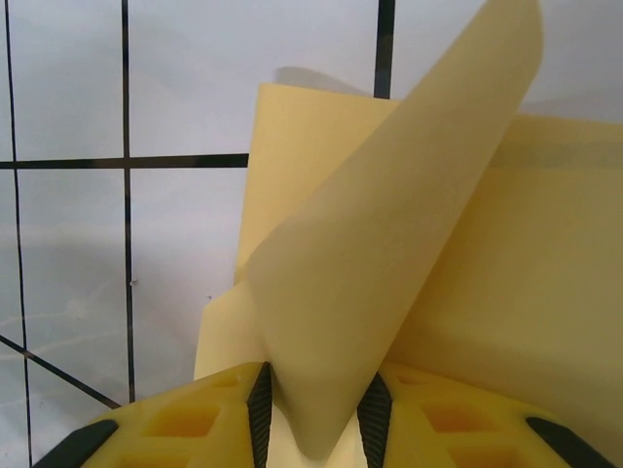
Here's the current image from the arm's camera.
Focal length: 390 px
| closest to lens, the point at x=618, y=289 or the point at x=85, y=376 | The point at x=618, y=289. |
| closest to lens, the point at x=606, y=88 or the point at x=74, y=198 | The point at x=606, y=88. |
| closest to lens, the point at x=551, y=186 or the white grid table at x=68, y=88 | The point at x=551, y=186. |
| the point at x=301, y=277 depth | 8.8 cm. |
